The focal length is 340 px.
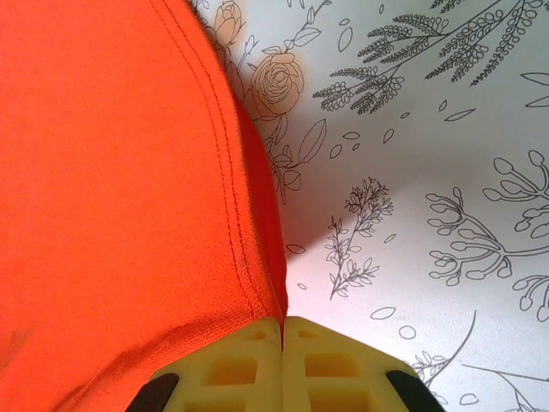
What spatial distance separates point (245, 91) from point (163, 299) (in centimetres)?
11.7

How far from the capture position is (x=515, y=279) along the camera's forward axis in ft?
0.355

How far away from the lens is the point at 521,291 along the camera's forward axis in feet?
0.354

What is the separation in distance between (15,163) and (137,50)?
124 millimetres

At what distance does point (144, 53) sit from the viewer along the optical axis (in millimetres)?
169

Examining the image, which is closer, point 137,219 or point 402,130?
point 402,130

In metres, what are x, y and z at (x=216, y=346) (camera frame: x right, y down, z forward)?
(-0.013, 0.031, 0.074)

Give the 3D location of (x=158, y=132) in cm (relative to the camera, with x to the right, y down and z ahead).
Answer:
(-6.2, -3.8, 17.3)

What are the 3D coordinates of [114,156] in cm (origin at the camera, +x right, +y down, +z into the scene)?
(-9.2, -2.8, 18.9)

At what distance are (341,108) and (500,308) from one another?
0.090 m

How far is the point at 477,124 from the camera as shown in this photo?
10.8cm

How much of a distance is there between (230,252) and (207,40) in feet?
0.326

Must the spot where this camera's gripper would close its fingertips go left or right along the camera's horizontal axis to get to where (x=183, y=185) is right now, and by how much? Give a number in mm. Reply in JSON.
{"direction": "left", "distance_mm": 49}

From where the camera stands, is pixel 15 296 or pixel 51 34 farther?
pixel 15 296

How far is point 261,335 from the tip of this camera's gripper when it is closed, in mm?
14

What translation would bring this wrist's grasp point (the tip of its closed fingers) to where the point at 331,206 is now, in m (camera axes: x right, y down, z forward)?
(0.021, -0.035, 0.047)

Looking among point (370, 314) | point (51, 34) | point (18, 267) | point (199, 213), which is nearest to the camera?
point (370, 314)

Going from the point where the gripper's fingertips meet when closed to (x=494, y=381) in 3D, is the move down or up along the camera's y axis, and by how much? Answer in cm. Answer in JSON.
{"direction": "down", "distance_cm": 2.6}

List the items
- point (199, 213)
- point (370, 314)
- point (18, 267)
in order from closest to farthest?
point (370, 314) < point (199, 213) < point (18, 267)

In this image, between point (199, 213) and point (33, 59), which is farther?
point (33, 59)

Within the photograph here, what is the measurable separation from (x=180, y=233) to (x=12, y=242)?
148 millimetres

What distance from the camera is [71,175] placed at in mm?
205

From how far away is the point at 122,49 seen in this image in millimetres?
173

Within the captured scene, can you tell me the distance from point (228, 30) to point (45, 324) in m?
0.229

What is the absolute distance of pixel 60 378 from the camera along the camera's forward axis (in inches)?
9.01

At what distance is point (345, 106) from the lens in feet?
0.427

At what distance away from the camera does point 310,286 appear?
0.151 meters
